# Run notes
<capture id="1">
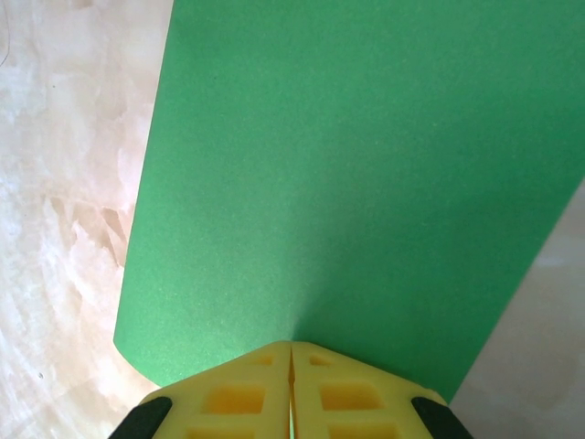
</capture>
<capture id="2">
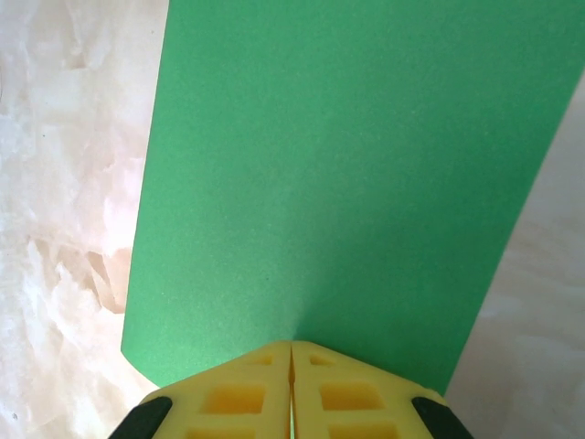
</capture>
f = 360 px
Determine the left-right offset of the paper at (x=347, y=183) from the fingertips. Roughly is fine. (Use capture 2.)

right 12 millimetres

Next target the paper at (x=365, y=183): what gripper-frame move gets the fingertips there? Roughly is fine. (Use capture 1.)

right 15 millimetres, up 47 millimetres, forward 3 millimetres

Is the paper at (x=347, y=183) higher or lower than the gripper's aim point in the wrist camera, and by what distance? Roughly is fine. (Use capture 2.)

up 45 millimetres

